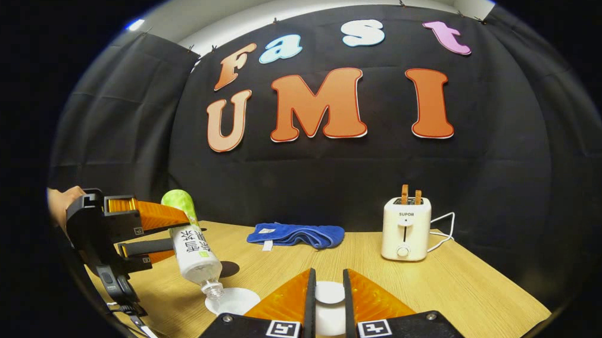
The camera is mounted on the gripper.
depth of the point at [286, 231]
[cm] 65.5
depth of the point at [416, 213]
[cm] 34.5
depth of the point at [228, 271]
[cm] 39.2
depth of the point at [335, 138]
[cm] 63.3
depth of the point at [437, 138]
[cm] 48.0
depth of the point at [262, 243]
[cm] 59.1
